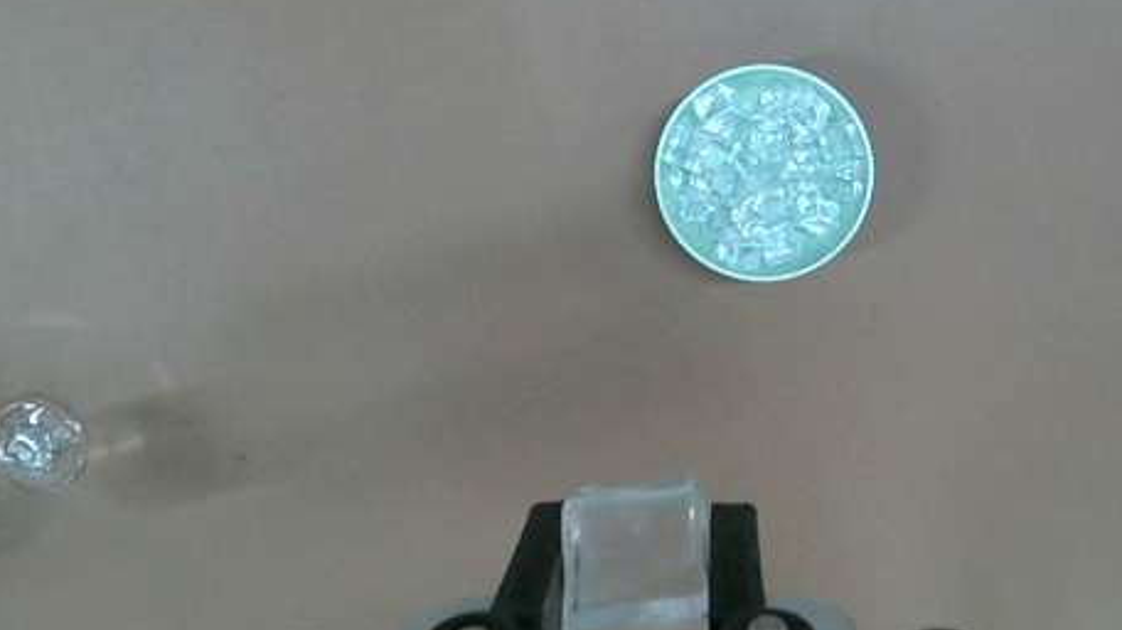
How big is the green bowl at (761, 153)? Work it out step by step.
Physical size ~ 13.4 cm
Opposite edges: (655, 173), (872, 173)
Size in the image = 872 - 655 = 217 px
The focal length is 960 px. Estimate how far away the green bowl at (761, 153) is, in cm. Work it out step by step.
Depth = focal length * physical size / size in the image = 960 * 13.4 / 217 = 59.3 cm
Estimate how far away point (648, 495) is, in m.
0.154
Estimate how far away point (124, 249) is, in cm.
65.3
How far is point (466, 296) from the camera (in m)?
0.655
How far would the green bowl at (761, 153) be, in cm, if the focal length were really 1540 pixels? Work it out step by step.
Depth = focal length * physical size / size in the image = 1540 * 13.4 / 217 = 95.1 cm
